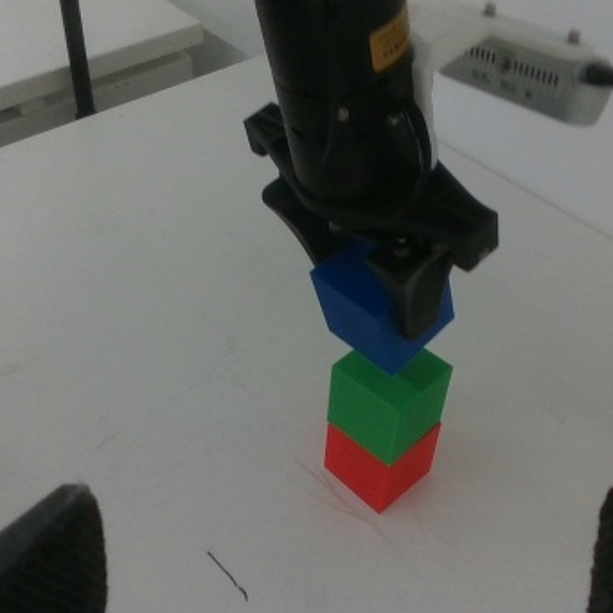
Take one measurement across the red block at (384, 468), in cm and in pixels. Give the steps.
Physical size: about 6.5 cm
Endpoints: (328, 468), (428, 468)
Apparent size = 428 - 328 = 100 px
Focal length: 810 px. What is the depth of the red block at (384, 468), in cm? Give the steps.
Depth = focal length * physical size / apparent size = 810 * 6.5 / 100 = 52.6 cm
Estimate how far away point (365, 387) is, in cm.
45.1
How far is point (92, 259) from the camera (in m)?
0.663
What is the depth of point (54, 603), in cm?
9.7
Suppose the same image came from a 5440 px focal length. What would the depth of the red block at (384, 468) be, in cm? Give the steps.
Depth = focal length * physical size / apparent size = 5440 * 6.5 / 100 = 353.6 cm
